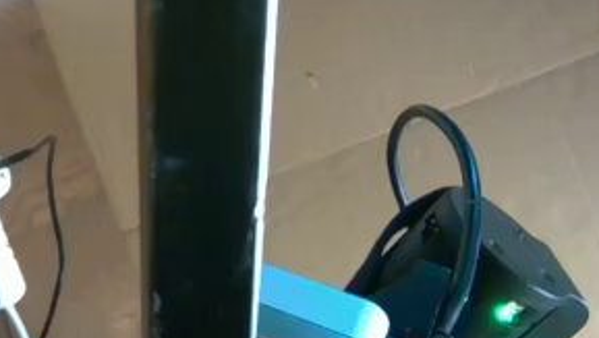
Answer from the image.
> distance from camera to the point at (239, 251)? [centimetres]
Approximately 6.0 centimetres.
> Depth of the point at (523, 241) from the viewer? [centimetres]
27.3 centimetres.
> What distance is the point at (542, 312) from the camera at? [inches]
Depth: 10.0 inches.
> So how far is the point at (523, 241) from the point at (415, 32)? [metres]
Close to 0.731 metres.
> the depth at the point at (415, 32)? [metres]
I'd say 0.966 metres.
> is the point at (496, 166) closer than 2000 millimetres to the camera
yes
